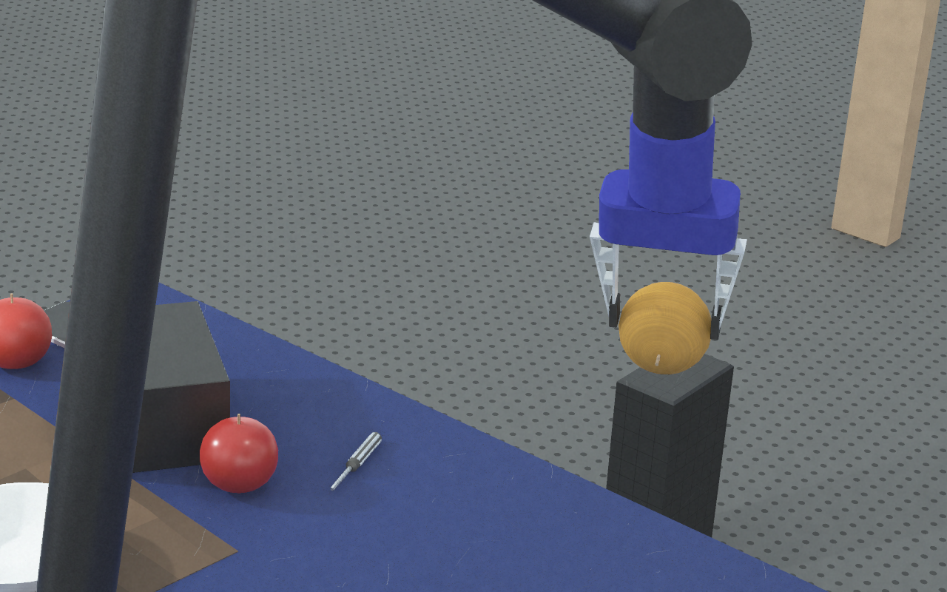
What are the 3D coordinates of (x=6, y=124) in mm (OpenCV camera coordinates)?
(-1106, -406, 4567)

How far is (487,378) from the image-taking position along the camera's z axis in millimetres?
3597

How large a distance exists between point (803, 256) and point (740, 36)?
2.947 m

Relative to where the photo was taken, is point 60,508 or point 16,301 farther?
point 16,301

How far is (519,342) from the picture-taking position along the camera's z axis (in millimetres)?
3728

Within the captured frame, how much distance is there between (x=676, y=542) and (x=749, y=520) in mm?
1459

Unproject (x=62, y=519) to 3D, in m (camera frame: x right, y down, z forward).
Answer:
(-0.280, 0.152, 1.313)

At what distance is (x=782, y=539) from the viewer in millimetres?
3169

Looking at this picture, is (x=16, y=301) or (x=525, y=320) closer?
(x=16, y=301)

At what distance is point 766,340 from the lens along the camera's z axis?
12.441 feet

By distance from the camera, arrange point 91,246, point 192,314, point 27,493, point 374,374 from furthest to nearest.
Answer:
point 374,374 > point 192,314 > point 27,493 > point 91,246

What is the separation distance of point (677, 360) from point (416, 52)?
12.524ft

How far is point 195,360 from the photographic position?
6.097 feet

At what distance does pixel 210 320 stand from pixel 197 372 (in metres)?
0.294

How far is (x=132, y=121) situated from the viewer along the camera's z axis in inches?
46.98

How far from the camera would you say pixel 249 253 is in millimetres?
4017

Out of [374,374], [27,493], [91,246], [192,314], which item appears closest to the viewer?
[91,246]

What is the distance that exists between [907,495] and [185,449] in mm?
1793

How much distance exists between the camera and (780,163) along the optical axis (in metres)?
4.603

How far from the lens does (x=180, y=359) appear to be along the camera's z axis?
1859mm

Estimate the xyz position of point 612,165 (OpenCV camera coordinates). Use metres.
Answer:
(0.328, -0.307, 4.538)

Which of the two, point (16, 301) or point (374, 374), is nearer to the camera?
point (16, 301)

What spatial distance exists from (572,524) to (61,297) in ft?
7.209
